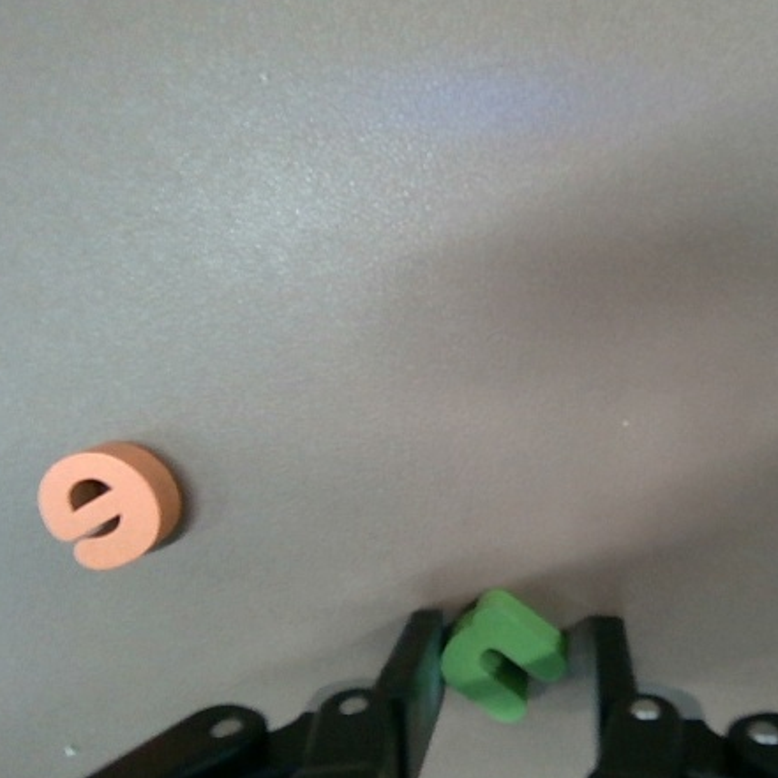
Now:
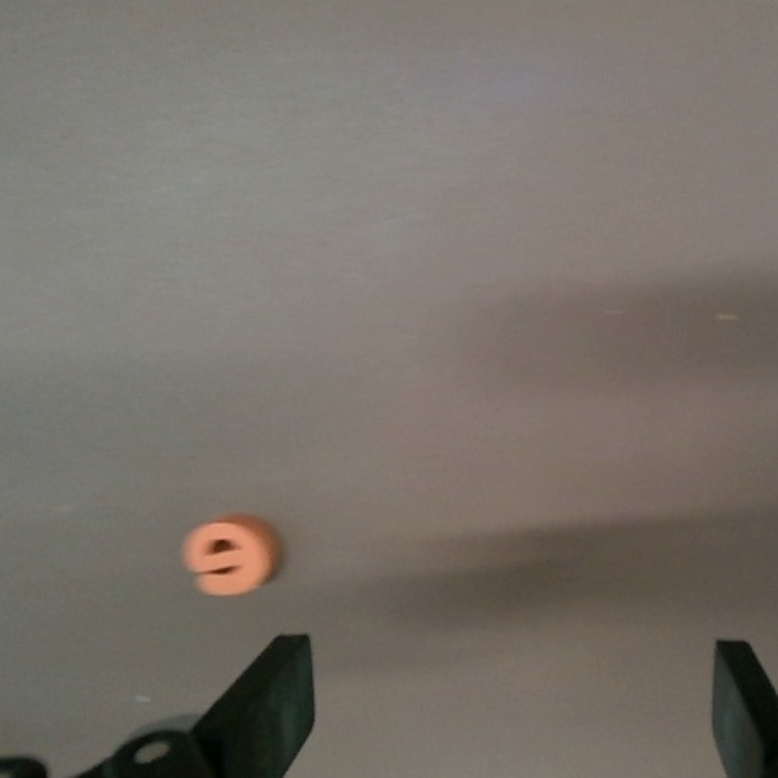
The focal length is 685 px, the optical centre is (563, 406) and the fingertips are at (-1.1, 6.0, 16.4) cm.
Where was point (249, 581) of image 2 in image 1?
[132, 550]
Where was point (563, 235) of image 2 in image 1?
out of view
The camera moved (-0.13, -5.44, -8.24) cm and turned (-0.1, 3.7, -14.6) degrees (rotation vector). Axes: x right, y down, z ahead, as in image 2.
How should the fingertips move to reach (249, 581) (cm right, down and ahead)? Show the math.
In image 1: (132, 550)
Lens distortion: small
Corrected for the turn = (132, 550) rotated by (0.1, -3.7, 14.6) degrees = (44, 431)
Disparity in x = 44 - 249 = -205 px
Pixels from centre = 44 - 563 = -519 px
Depth = (focal length · move right - pixels from centre · move ahead) / disparity = (685 · (-0.13) - (-519) · (-8.24)) / (-205) = (-89.05 - 4276.56) / (-205) = -4365.61 / (-205) = 21.3 cm
Right of the camera = (x - centre x) · depth / focal length = (249 - 563) · 21.3 / 685 = -9.8 cm
Down from the camera = (y - centre y) · depth / focal length = (581 - 406) · 21.3 / 685 = 5.4 cm
Offset = (right, down, depth) - fingertips = (-9.8, 5.4, 21.3) - (-1.1, 6.0, 16.4) = (-8.7, -0.6, 4.9) cm
Would closing now pinch that exact spot? no
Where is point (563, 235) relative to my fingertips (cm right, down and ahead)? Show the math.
In image 1: out of view, so can't triangulate
Depth by eye ≈ 19.9 cm
Right of the camera = (x - centre x) · depth / focal length = (563 - 563) · 19.9 / 685 = 0.0 cm
Down from the camera = (y - centre y) · depth / focal length = (235 - 406) · 19.9 / 685 = -5.0 cm
Offset = (right, down, depth) - fingertips = (0.0, -5.0, 19.9) - (-1.1, 6.0, 16.4) = (1.1, -11.0, 3.5) cm
Would closing now pinch that exact spot? no
